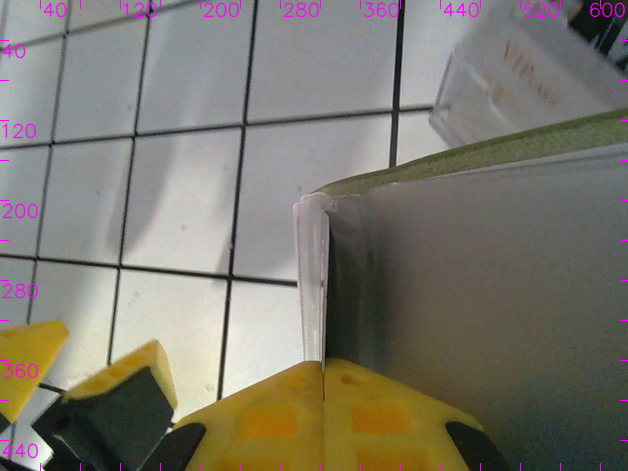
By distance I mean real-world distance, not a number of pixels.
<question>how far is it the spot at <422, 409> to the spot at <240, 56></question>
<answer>My estimate is 25.7 cm.</answer>
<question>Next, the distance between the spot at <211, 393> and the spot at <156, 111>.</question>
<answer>Estimated: 20.5 cm.</answer>
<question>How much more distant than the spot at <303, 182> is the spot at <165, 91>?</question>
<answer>Depth difference is 5.3 cm.</answer>
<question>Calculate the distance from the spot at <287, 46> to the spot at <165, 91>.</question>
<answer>About 10.2 cm.</answer>
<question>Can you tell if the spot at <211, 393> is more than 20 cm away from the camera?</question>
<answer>yes</answer>
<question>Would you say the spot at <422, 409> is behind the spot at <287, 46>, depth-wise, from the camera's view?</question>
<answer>no</answer>
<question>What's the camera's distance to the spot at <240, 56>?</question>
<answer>I'd estimate 26.2 cm.</answer>
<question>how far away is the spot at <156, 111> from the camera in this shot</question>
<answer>It's 28.8 cm away.</answer>
